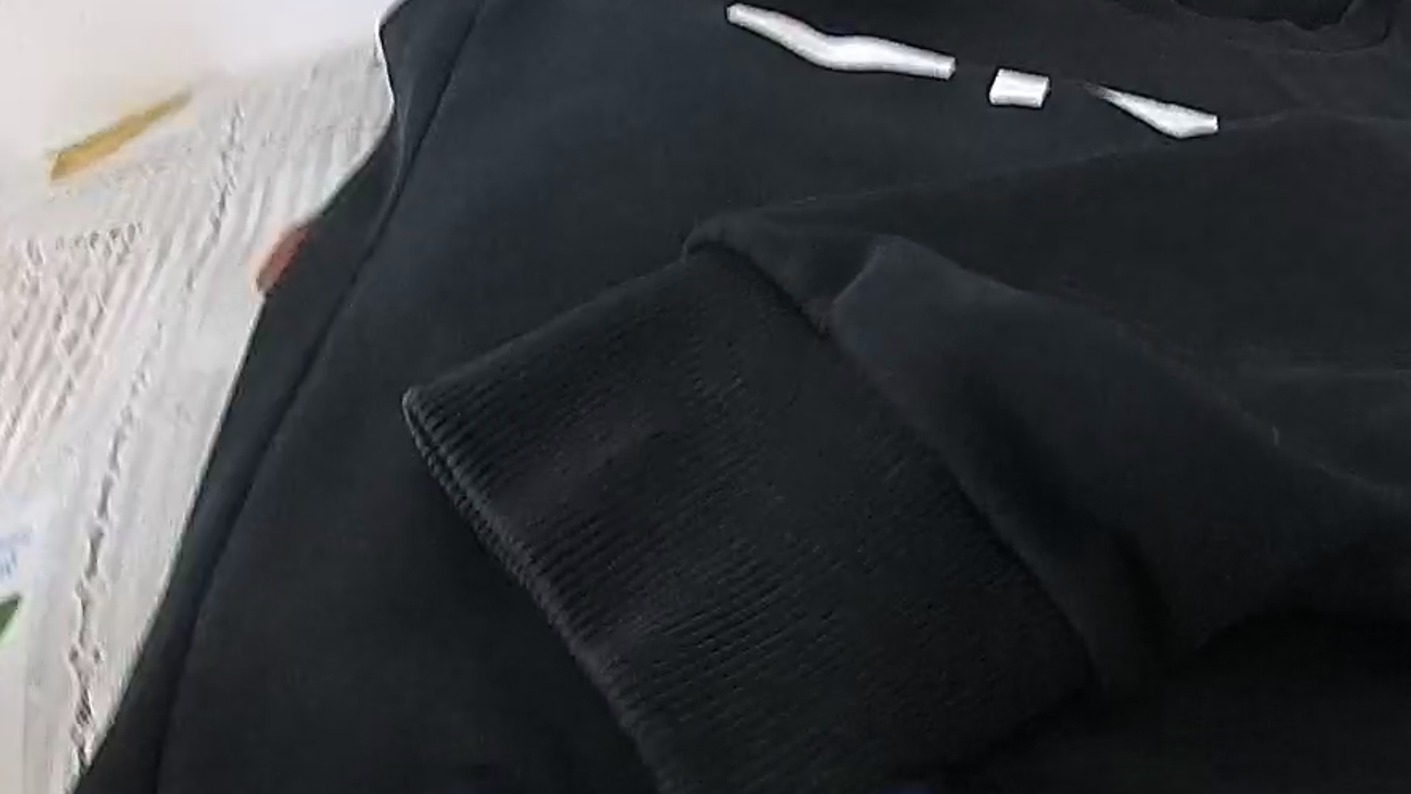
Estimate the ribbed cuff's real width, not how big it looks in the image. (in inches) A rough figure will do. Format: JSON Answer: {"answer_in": 2}
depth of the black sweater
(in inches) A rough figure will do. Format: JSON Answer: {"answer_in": 5}
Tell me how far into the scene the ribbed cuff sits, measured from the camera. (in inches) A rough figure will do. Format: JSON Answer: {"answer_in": 5}
